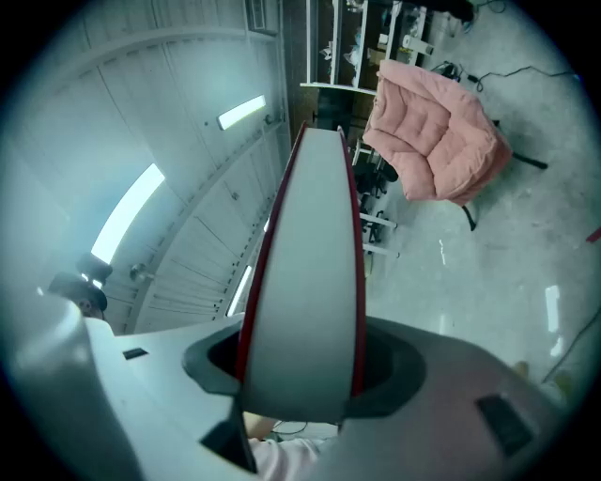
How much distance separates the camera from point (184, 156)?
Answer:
It's 52 in away.
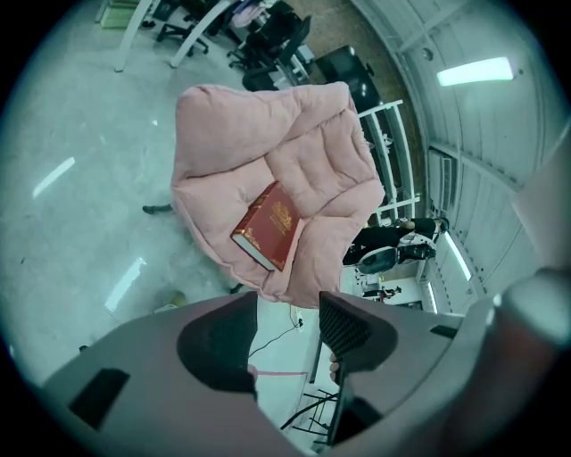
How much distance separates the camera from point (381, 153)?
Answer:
It's 82 in away.
